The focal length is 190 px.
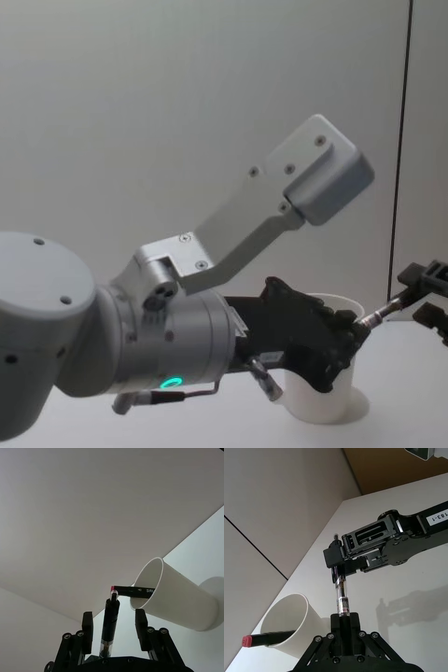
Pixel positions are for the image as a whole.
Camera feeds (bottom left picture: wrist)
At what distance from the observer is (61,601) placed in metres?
0.94

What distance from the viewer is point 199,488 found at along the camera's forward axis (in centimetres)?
39.4

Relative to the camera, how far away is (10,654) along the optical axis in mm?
781

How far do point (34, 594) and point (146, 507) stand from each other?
75.2 centimetres

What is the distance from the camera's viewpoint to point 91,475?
425 mm

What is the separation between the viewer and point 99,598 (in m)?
0.82

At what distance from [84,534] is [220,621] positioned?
0.41 meters

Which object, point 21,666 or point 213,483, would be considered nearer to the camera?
point 213,483

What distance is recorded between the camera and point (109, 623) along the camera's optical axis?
0.536ft

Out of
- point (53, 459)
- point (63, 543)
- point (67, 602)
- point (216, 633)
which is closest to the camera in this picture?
point (216, 633)

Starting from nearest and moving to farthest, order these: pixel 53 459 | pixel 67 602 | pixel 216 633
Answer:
pixel 216 633 < pixel 53 459 < pixel 67 602

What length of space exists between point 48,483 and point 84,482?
9.4 cm

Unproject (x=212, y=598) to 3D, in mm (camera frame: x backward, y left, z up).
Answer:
(-291, -153, -59)

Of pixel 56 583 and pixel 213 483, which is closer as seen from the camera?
pixel 213 483

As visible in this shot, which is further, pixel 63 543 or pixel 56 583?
pixel 56 583

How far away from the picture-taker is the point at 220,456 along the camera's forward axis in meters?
0.34

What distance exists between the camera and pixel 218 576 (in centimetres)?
32.6

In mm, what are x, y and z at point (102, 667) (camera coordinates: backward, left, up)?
(-109, 5, -62)

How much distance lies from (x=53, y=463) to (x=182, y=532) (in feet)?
1.14

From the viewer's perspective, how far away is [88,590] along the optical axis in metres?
0.79

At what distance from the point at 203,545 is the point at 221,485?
0.12m

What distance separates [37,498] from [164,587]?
421 millimetres

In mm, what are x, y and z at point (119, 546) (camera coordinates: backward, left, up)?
(-573, -24, 40)
